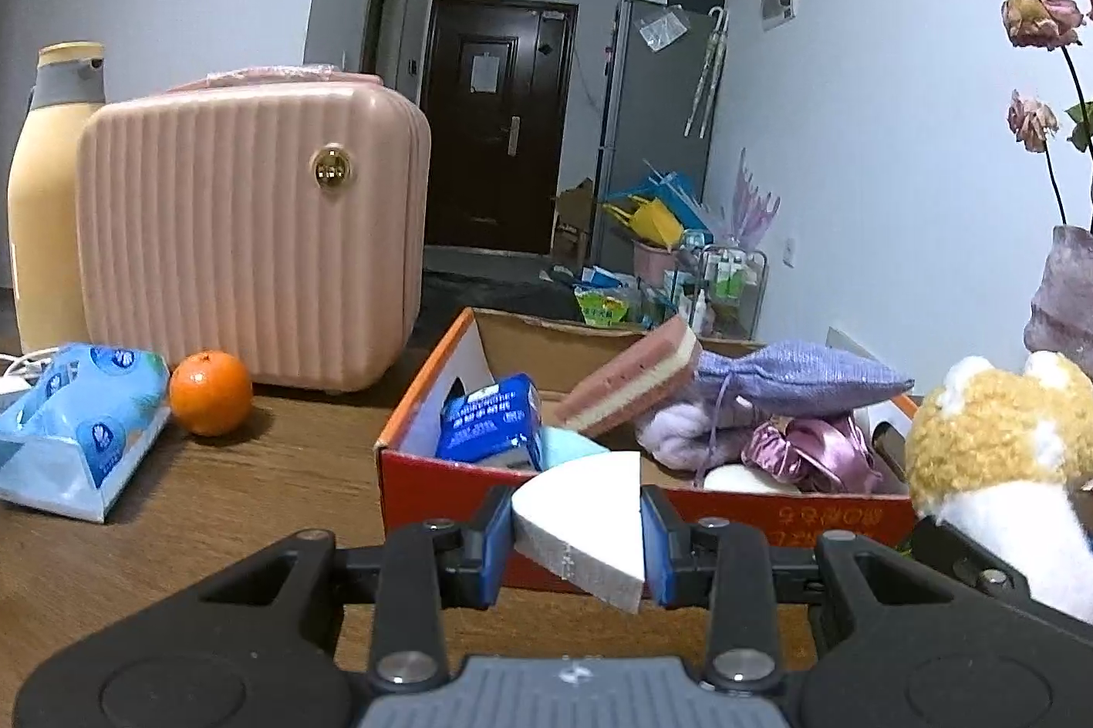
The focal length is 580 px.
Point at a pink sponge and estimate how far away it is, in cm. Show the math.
Pixel: (659, 362)
Edge pixels: (612, 359), (648, 410)
Size in pixels = √((648 - 612)² + (410 - 359)²) = 62 px
Actual size ≈ 4.1 cm
Depth = focal length × actual size / size in pixels = 580 × 4.1 / 62 = 38.4 cm
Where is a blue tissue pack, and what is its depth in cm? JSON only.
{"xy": [111, 397], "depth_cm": 26.5}
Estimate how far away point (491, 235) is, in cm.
468.8
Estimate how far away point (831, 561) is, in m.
0.09
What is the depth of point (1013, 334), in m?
0.78
